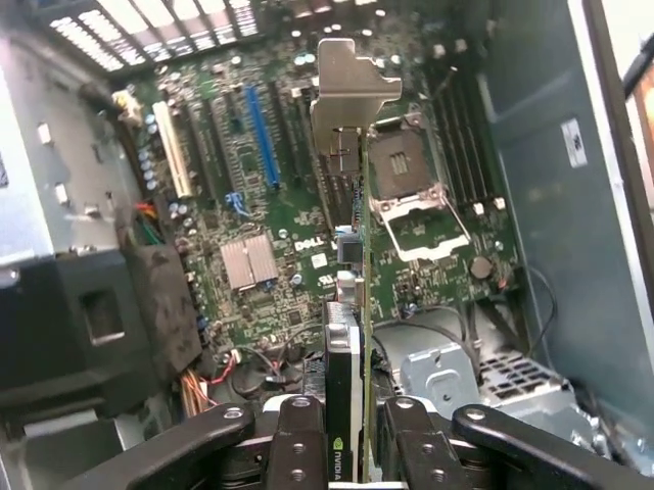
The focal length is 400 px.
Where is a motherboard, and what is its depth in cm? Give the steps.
Pixel: (258, 206)
Edges: (163, 220), (489, 139)
Size in pixels = √((489 − 163)² + (220 − 139)²) = 336 px
Physical size ≈ 30.9 cm
Distance = focal length × physical size ÷ size in pixels = 400 × 30.9 ÷ 336 = 36.8 cm
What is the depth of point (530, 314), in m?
0.387
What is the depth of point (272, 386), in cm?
35.5
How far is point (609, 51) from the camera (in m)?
0.229
